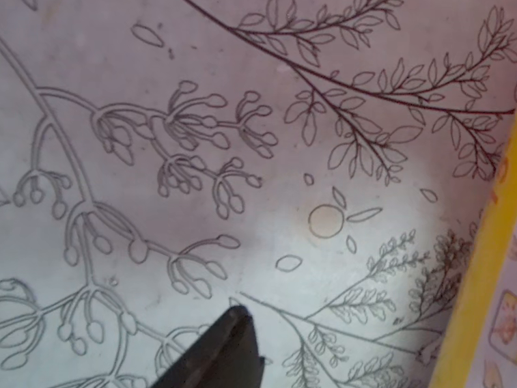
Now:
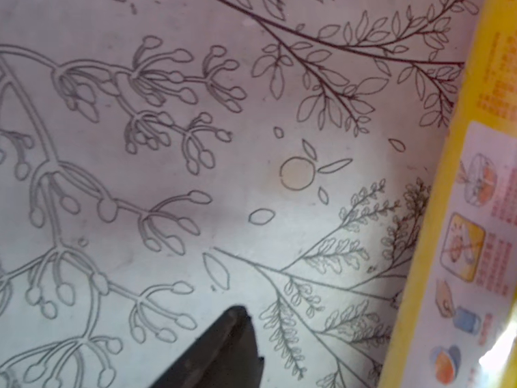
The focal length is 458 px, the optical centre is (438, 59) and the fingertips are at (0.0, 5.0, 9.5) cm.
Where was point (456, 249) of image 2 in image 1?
[508, 330]
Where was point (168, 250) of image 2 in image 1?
[195, 293]
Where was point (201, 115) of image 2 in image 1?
[233, 160]
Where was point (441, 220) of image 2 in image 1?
[489, 294]
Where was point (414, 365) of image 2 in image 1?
out of view
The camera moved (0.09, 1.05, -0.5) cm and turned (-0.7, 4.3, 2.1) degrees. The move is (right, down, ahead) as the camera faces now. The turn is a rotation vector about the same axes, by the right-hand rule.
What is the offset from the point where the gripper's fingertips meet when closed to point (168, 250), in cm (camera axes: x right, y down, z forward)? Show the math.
Match in image 1: (195, 293)
Lens distortion: small
Corrected for the turn = (195, 293) rotated by (0.7, -4.3, -2.1) degrees = (160, 306)
Shift in y = 306 - 250 = 56 px
Pixels from centre = 306 - 59 = 247 px
Depth = (focal length * move down - pixels from centre * move ahead) / shift = (458 * 1.05 - 247 * (-0.5)) / 56 = (480.9 - (-123.5)) / 56 = 604.4 / 56 = 10.8 cm
Right of the camera ~ -6.4 cm
Down from the camera ~ 4.2 cm
From the fingertips = (right, down, depth) - fingertips = (-6.4, 4.2, 10.8) - (0.0, 5.0, 9.5) = (-6.4, -0.8, 1.3) cm
Between the fingers? no
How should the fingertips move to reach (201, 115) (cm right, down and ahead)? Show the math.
Match in image 1: (233, 160)
Lens distortion: small
Corrected for the turn = (233, 160) rotated by (0.7, -4.3, -2.1) degrees = (195, 166)
Shift in y = 166 - 115 = 51 px
Pixels from centre = 166 - 59 = 107 px
Depth = (focal length * move down - pixels from centre * move ahead) / shift = (458 * 1.05 - 107 * (-0.5)) / 51 = (480.9 - (-53.5)) / 51 = 534.4 / 51 = 10.5 cm
Right of the camera = (x - centre x) * depth / focal length = (201 - 438) * 10.5 / 458 = -5.4 cm
Down from the camera = (y - centre y) * depth / focal length = (115 - 59) * 10.5 / 458 = 1.3 cm
From the fingertips = (right, down, depth) - fingertips = (-5.4, 1.3, 10.5) - (0.0, 5.0, 9.5) = (-5.4, -3.7, 1.0) cm
Between the fingers? no
